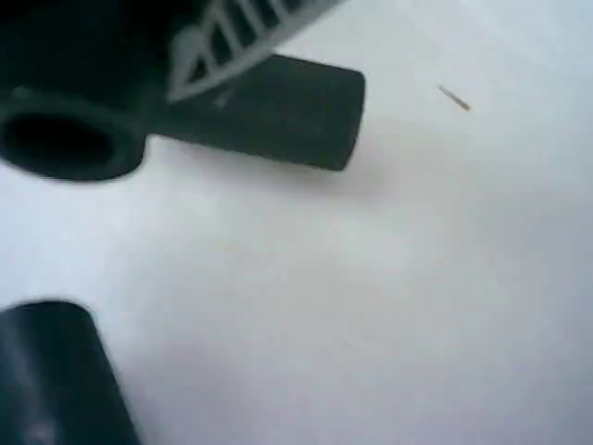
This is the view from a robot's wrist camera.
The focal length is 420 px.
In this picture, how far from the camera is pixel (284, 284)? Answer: Pixel (284, 284) lies at roughly 6.2 centimetres from the camera.
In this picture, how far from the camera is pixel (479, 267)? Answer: Pixel (479, 267) lies at roughly 6.9 centimetres from the camera.
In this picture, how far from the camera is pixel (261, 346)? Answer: Pixel (261, 346) lies at roughly 5.6 centimetres from the camera.
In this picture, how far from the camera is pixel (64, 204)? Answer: Pixel (64, 204) lies at roughly 6.1 centimetres from the camera.
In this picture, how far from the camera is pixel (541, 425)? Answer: Pixel (541, 425) lies at roughly 5.8 centimetres from the camera.
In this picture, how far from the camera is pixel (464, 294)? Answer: Pixel (464, 294) lies at roughly 6.6 centimetres from the camera.
